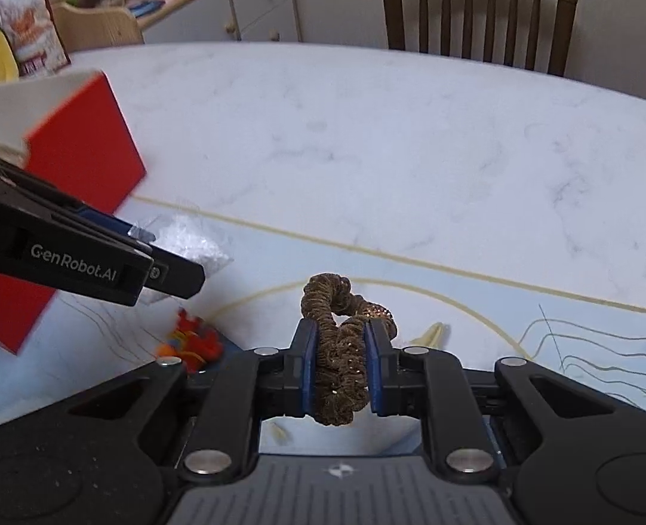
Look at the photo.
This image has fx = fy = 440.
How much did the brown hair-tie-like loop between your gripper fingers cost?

I can't tell what it cost from the photo.

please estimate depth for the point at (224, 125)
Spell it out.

Forty-two centimetres

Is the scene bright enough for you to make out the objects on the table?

Yes, the table is lit well enough for the objects on it to be seen.

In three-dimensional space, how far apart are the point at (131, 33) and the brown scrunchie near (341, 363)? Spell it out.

Seventy-five centimetres

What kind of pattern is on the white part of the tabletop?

Faint grey marble-like veining

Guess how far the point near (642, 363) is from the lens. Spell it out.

Twenty-one centimetres

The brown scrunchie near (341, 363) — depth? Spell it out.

Thirteen centimetres

